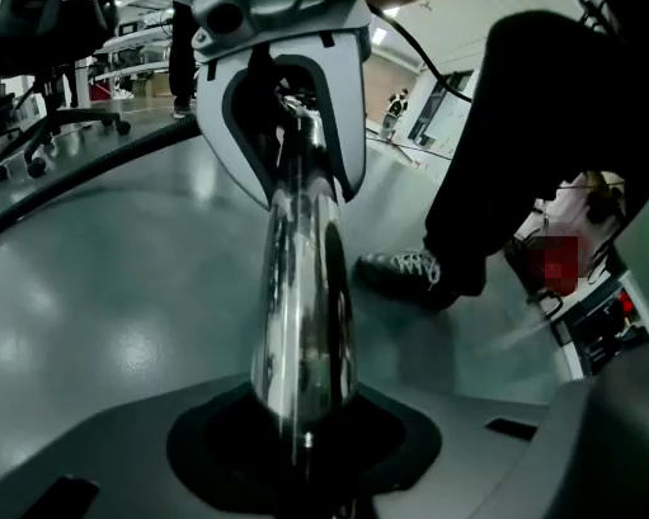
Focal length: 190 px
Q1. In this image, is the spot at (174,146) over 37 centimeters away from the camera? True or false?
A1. True

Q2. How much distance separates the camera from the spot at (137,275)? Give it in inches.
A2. 8.5 inches

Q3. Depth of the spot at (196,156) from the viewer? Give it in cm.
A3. 50.4 centimeters

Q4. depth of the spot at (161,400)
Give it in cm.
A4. 14.1 centimeters

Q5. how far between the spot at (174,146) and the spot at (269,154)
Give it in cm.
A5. 71.3 centimeters

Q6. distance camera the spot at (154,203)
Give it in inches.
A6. 12.5 inches

